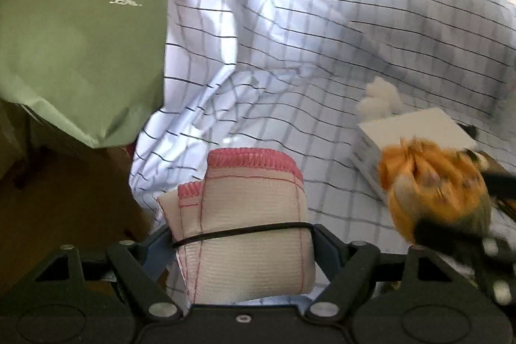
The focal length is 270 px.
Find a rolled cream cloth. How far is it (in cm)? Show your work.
Pixel: (246, 219)
Edges: (172, 235), (307, 214)
Size in pixels = √((307 - 172)² + (235 - 214)²) = 137 px
Real size ≈ 6.4 cm
Distance = focal length · real size / size in pixels = 270 · 6.4 / 137 = 12.6 cm
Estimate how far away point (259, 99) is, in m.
0.379
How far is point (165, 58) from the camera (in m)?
0.272
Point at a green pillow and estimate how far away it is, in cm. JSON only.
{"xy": [58, 47], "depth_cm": 21.0}
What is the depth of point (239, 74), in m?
0.386
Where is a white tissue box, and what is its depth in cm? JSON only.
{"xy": [411, 131], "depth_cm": 26.1}
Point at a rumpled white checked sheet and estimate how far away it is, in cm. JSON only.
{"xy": [315, 54], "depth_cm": 48.4}
